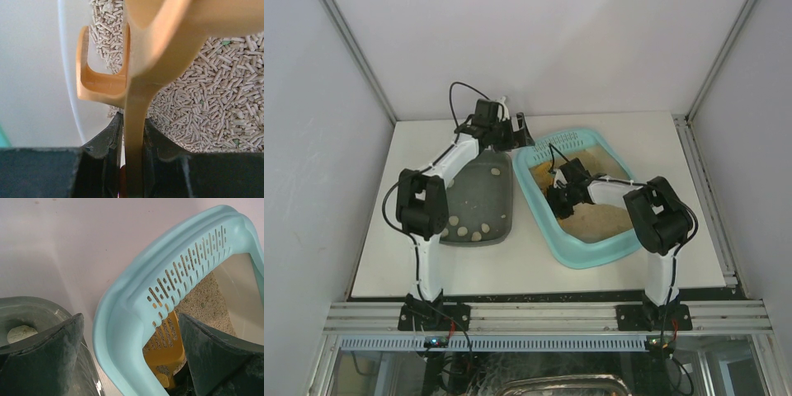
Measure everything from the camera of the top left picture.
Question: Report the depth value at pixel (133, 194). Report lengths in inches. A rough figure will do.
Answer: 4 inches.

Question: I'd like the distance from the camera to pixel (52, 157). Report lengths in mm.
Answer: 34 millimeters.

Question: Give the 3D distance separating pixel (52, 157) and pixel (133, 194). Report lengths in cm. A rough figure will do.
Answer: 9 centimeters.

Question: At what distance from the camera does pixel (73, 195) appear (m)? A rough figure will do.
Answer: 0.03 meters.

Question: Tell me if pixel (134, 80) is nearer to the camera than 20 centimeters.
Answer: Yep.

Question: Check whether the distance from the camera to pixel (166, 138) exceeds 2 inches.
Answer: Yep.

